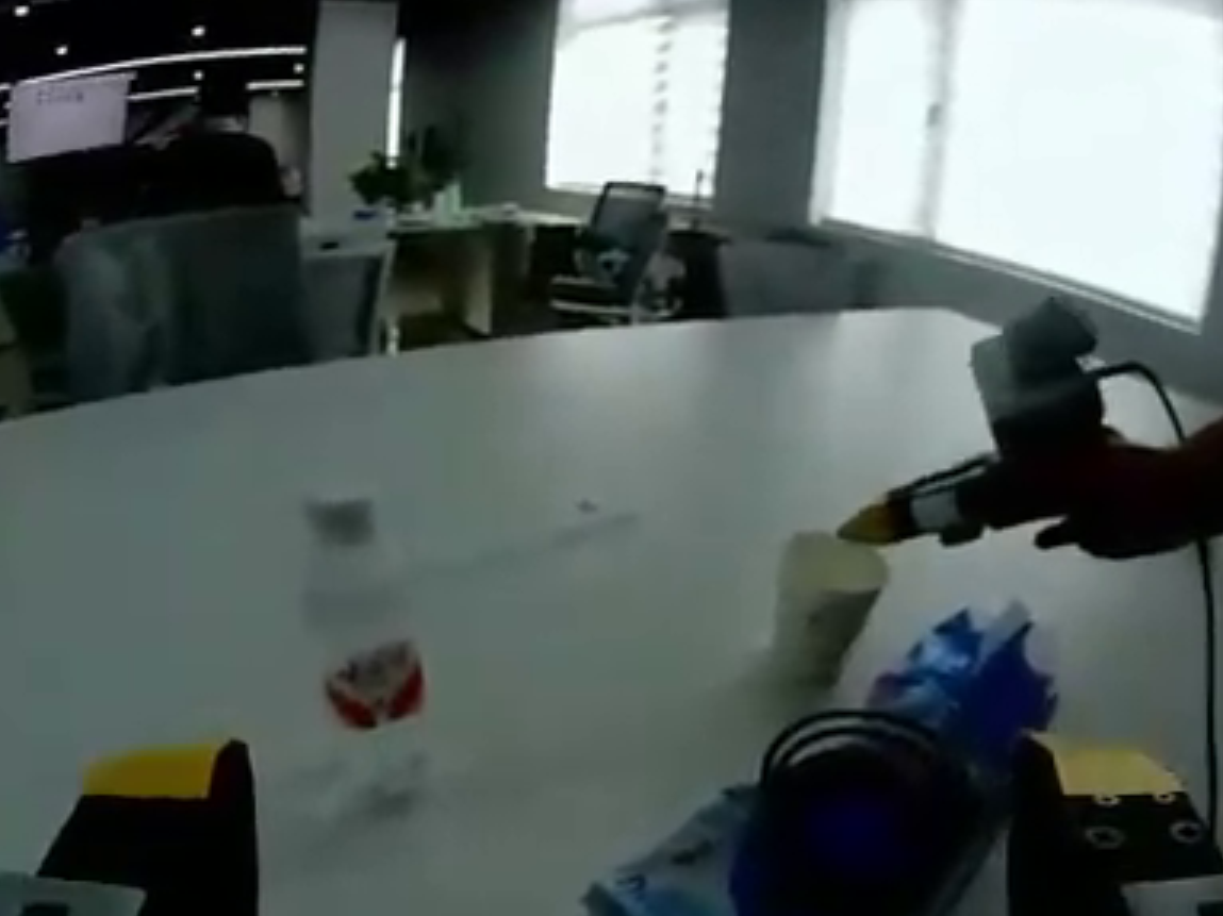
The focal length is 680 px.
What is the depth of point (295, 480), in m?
0.615
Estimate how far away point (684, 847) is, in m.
0.290
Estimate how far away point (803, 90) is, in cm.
276.9
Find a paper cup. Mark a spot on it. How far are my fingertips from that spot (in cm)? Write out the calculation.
Where the fingertips would meet: at (659, 689), depth ~ 12.4 cm
Paper cup: at (828, 585), depth ~ 40.4 cm
Ahead = object depth - fingertip depth = 40.4 - 12.4 = 28.0 cm
Right of the fingertips ~ 9.9 cm
Down from the fingertips ~ 4.7 cm
Distance = sqrt(ahead**2 + right**2 + down**2) = sqrt(28.0**2 + 9.9**2 + 4.7**2) = 30.1 cm
